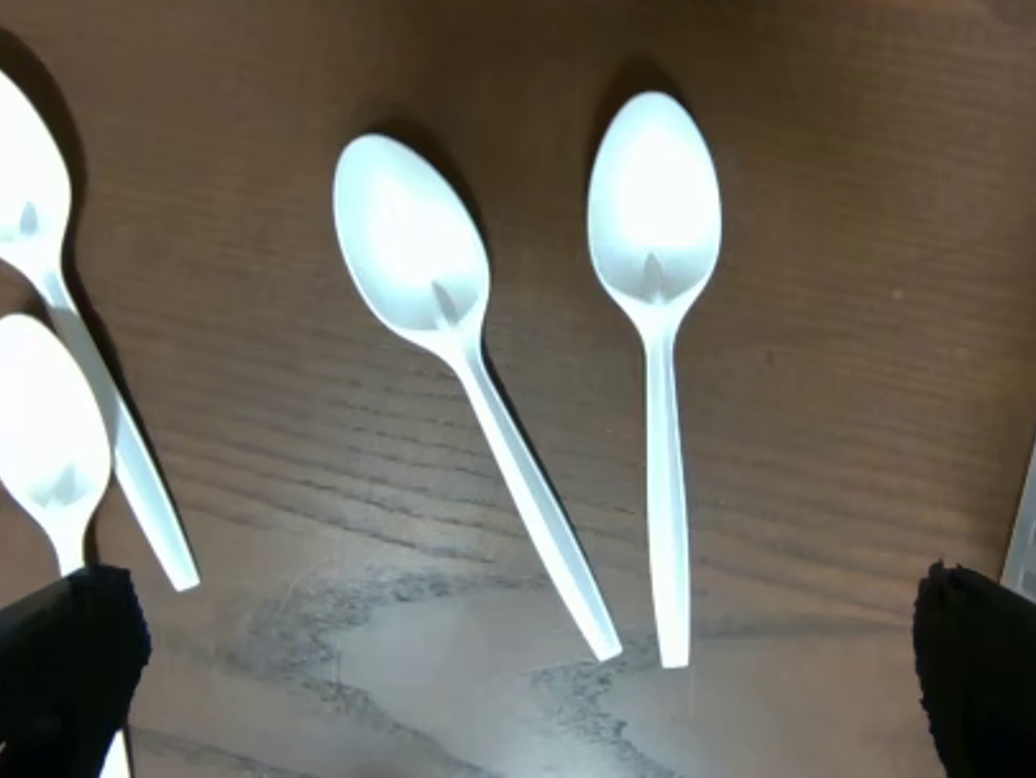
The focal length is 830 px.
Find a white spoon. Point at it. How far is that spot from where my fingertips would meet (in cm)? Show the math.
Where the fingertips would meet: pixel (510, 613), depth ≈ 9.5 cm
White spoon: pixel (37, 403), depth ≈ 23.5 cm
Ahead = object depth - fingertip depth = 23.5 - 9.5 = 14.0 cm
Right of the fingertips ≈ -13.6 cm
Down from the fingertips ≈ -1.0 cm
Distance = sqrt(ahead^2 + right^2 + down^2) = sqrt(14.0^2 + (-13.6)^2 + (-1.0)^2) = 19.5 cm
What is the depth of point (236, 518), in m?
0.248
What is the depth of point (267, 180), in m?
0.241
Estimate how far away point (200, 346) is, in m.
0.244
